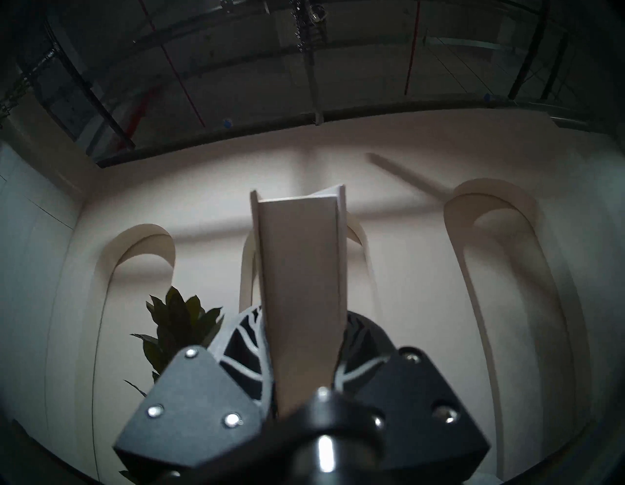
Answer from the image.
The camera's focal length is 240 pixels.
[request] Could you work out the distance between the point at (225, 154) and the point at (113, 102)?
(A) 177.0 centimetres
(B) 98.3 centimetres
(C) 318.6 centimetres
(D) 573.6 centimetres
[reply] C
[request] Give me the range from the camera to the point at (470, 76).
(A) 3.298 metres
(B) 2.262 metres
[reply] A
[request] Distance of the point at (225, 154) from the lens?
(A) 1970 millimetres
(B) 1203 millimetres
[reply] A
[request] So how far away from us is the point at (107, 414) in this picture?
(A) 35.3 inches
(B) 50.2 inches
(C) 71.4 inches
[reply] B
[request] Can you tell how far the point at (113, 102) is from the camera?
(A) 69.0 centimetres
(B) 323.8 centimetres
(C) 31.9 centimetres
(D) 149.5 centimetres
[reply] B
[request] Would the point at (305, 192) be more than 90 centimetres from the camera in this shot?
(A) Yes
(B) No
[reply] A
